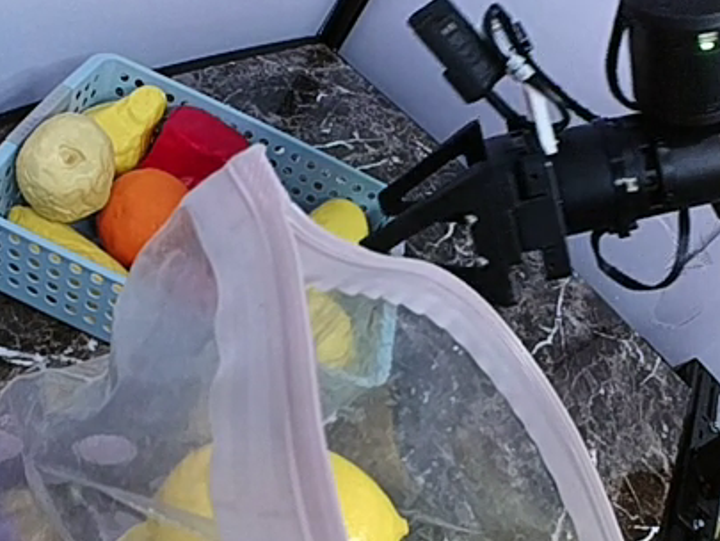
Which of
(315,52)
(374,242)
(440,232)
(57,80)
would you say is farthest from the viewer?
(315,52)

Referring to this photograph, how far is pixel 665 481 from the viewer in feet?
1.910

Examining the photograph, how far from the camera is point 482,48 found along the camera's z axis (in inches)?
10.86

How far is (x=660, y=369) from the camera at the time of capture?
717mm

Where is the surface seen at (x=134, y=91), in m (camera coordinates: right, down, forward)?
(-0.193, -0.151, 0.480)

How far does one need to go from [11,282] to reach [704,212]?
30.36 inches

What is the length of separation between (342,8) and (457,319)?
801 millimetres

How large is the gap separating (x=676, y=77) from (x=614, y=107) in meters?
0.531

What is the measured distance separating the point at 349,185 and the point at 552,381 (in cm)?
28.9

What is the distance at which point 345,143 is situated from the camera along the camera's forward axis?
27.30 inches

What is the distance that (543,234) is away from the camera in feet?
0.903

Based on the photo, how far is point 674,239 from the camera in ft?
2.443

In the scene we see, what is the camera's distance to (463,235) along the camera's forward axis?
2.210ft

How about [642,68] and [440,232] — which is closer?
[642,68]

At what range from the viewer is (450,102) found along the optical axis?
83.5cm

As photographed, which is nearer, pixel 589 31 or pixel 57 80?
pixel 57 80

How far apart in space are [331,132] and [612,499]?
499mm

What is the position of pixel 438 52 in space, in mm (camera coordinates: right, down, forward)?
(37, -106, 281)

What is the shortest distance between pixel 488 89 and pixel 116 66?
13.00 inches

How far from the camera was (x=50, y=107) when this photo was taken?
1.291 feet

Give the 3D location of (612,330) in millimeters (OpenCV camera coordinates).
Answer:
(316, 74, 718)

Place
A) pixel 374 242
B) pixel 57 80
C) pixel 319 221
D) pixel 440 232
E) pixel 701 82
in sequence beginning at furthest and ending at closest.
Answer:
pixel 440 232, pixel 57 80, pixel 319 221, pixel 374 242, pixel 701 82
